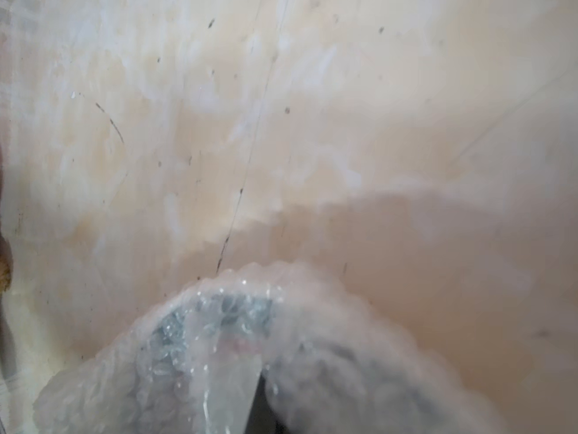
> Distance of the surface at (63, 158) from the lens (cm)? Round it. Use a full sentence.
Seen from the camera, the surface at (63, 158) lies at a depth of 23 cm.
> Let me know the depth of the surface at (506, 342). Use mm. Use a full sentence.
The surface at (506, 342) appears at a camera distance of 74 mm.
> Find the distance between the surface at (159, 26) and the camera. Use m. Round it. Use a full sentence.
The range from the camera to the surface at (159, 26) is 0.15 m.
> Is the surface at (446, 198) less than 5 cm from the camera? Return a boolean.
False
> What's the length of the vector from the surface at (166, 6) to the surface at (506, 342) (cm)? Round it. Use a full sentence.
The Euclidean distance from the surface at (166, 6) to the surface at (506, 342) measures 19 cm.
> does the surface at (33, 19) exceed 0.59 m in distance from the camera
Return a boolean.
False
